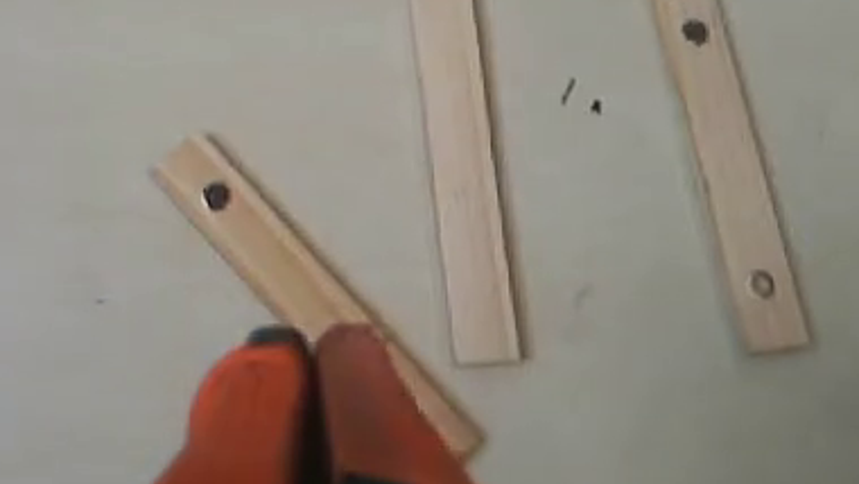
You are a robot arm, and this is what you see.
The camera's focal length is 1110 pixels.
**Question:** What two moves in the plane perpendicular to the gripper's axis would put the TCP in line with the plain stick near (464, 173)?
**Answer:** Right: 0.043 meters; down: 0.053 meters

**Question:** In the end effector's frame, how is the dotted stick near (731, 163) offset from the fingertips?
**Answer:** Right: 0.120 meters; down: 0.054 meters; forward: 0.193 meters

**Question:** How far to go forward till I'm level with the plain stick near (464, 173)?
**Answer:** About 0.184 meters

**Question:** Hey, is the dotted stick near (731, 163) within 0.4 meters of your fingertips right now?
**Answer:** Yes

